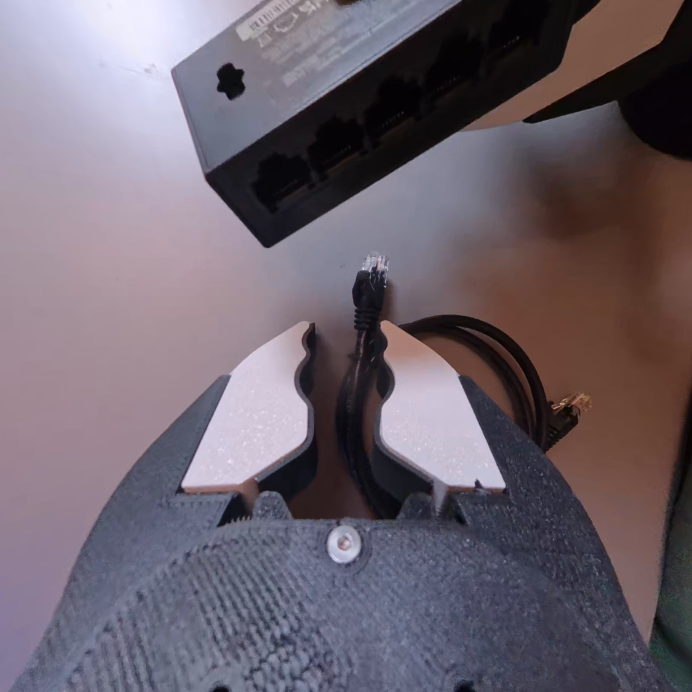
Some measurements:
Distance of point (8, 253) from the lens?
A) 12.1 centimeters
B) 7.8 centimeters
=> A
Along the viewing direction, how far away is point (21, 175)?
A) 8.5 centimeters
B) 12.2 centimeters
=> B
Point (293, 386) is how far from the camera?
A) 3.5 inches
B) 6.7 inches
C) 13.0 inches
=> A
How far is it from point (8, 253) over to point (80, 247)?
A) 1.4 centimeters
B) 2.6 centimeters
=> B
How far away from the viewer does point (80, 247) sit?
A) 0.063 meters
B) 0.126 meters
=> B
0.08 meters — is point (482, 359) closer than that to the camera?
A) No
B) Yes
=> A
